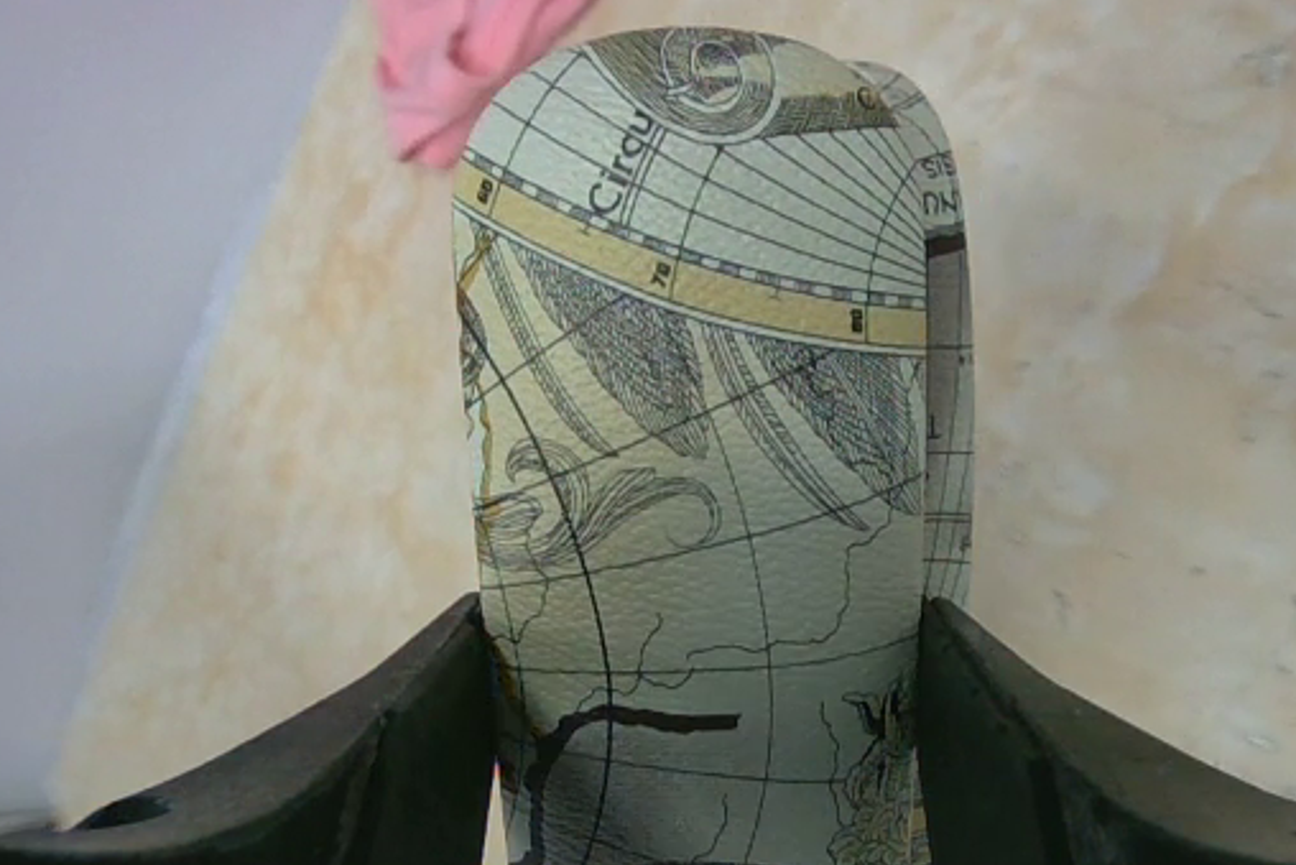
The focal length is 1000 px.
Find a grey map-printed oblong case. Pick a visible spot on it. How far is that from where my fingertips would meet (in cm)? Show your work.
Where the fingertips would meet: at (713, 625), depth ~ 14.9 cm
Grey map-printed oblong case: at (713, 241), depth ~ 11.5 cm
Ahead = object depth - fingertip depth = 11.5 - 14.9 = -3.4 cm
Right of the fingertips ~ 0.0 cm
Down from the fingertips ~ -4.9 cm
Straight-line distance = sqrt(ahead**2 + right**2 + down**2) = sqrt((-3.4)**2 + 0.0**2 + (-4.9)**2) = 6.0 cm
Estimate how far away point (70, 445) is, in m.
0.562
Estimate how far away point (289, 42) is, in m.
0.510
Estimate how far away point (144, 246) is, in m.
0.526
